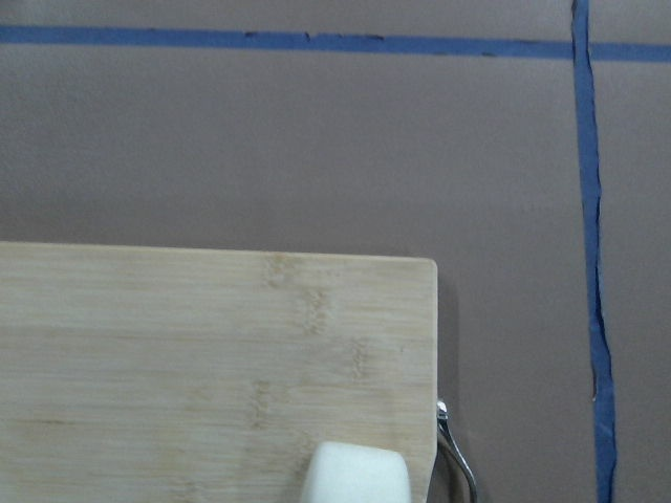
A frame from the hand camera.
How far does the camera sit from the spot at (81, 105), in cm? 23.4
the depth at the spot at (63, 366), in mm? 199
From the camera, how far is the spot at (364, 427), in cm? 19.6
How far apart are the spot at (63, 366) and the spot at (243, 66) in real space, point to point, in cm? 15.8
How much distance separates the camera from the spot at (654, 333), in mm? 221
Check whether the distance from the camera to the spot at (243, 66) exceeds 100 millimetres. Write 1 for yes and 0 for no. 1
